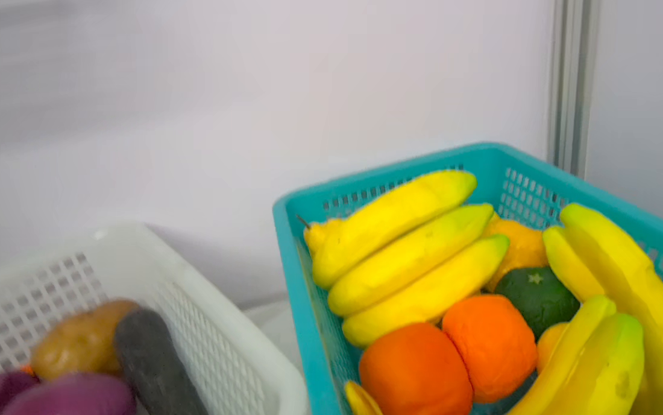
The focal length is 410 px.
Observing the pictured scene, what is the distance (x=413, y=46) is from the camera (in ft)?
1.33

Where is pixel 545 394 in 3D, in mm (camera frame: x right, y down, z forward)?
(124, 101, 213)

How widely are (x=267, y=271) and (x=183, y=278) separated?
0.527 ft

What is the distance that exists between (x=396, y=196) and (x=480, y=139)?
19.5 cm

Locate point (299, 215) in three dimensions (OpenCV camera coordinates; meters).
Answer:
(-0.028, 0.009, 0.415)

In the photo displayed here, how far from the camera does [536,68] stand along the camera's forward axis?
424 mm

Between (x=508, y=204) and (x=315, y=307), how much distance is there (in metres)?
0.26

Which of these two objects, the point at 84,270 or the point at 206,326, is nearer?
the point at 206,326

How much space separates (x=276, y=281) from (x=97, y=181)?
196 millimetres

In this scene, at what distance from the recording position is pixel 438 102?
0.43m

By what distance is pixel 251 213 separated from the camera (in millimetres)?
454

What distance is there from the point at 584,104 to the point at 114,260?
0.50 metres

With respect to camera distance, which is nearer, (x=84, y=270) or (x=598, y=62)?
(x=598, y=62)

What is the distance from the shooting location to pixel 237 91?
41.0 cm

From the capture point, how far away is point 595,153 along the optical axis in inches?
15.92

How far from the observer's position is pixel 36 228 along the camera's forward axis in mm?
441

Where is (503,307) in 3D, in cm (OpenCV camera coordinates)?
(12.3, 6.7, 27.0)

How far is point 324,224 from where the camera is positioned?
389 millimetres

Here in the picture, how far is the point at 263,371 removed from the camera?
22.7 centimetres

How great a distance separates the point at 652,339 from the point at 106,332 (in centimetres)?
41.3

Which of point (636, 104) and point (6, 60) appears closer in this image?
point (636, 104)

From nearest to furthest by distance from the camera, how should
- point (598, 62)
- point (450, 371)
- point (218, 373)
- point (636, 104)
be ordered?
point (450, 371) < point (218, 373) < point (636, 104) < point (598, 62)

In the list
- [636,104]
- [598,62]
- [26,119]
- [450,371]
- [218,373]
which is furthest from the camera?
[26,119]
